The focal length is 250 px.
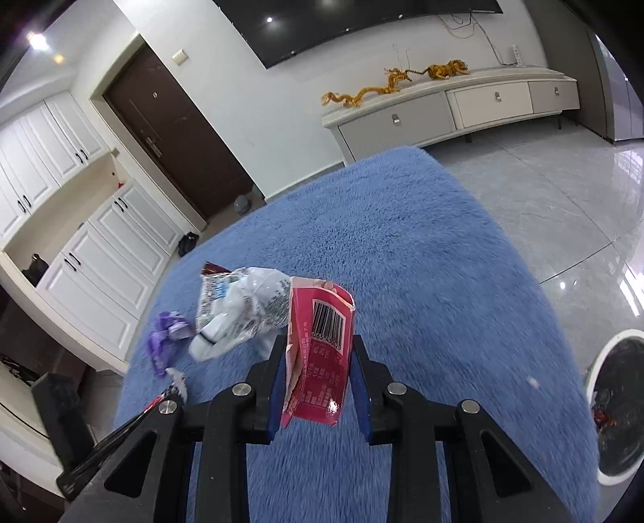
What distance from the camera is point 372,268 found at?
0.722 feet

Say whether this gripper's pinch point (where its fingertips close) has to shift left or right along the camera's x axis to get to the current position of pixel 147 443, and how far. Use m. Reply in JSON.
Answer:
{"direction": "left", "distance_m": 0.052}

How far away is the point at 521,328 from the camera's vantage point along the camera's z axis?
0.119 m

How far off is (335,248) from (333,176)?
0.176 metres

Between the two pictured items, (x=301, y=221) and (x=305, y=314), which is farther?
(x=301, y=221)

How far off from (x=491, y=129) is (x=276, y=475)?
186.1cm

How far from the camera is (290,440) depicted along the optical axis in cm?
15.3

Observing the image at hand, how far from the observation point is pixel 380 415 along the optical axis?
0.222 feet

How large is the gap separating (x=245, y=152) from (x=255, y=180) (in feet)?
0.707

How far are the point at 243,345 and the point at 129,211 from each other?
223.5 centimetres

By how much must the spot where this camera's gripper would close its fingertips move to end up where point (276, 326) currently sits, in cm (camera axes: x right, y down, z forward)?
(-3.6, 0.2, 7.4)

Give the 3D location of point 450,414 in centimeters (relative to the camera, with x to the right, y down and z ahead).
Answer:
(4.4, 4.5, 6.5)

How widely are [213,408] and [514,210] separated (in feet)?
3.424

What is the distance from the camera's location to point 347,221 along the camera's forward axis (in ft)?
0.927

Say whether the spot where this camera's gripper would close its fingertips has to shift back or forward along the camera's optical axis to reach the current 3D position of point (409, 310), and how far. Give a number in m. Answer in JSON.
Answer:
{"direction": "forward", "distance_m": 0.046}

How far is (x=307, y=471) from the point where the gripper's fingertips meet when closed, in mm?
95

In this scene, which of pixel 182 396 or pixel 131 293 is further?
pixel 131 293

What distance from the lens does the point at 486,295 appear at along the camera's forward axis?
14.7 centimetres

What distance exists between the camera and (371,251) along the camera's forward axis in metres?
0.235

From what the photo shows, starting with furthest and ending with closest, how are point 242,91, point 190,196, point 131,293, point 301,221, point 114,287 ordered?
point 190,196, point 131,293, point 114,287, point 242,91, point 301,221

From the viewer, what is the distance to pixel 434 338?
0.498 feet

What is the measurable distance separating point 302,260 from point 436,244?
0.483 feet

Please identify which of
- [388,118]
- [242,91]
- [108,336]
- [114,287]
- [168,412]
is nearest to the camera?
[168,412]

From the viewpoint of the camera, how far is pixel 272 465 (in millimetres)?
144

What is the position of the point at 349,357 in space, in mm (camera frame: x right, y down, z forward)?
(14, 35, 107)

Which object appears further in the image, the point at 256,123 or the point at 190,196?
the point at 190,196

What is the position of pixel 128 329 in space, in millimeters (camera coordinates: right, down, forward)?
(-1398, 363, 1406)
